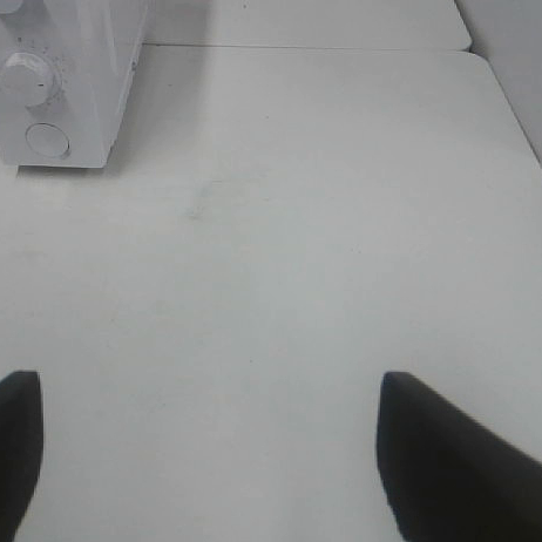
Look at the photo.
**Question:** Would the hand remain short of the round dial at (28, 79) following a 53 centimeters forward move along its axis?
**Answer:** No.

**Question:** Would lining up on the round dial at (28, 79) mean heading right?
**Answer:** No.

